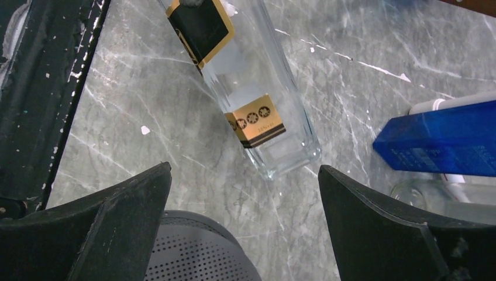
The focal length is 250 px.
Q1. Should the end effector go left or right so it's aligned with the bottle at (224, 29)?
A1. Left

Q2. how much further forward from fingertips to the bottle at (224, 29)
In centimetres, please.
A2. 8.8 centimetres

